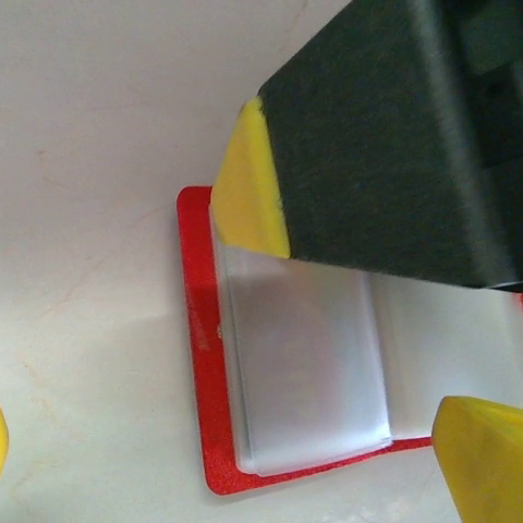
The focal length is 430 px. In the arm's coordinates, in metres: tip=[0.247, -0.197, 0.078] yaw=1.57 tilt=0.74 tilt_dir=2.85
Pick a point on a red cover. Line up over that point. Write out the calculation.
Red cover: at (202, 403)
Spot straight below the gripper: (174, 401)
Error right in the picture ~ 0.010 m
Error up in the picture ~ -0.001 m
Picture right, in the arm's axes = (cos(yaw), sin(yaw)) = (cos(1.57), sin(1.57)) = (0.001, 1.000)
Picture up, in the arm's axes = (-sin(yaw), cos(yaw)) = (-1.000, 0.001)
Move = error right * picture right + error up * picture up = 0.010 * (0.001, 1.000) + (-0.001) * (-1.000, 0.001) = (0.001, 0.010) m
Target = tip + move = (0.247, -0.197) + (0.001, 0.010) = (0.248, -0.187) m
Length of the move = sqrt(0.001**2 + 0.010**2) = 0.010 m
Lined up before moving (within 0.02 m)? 0.010 < 0.02, so yes
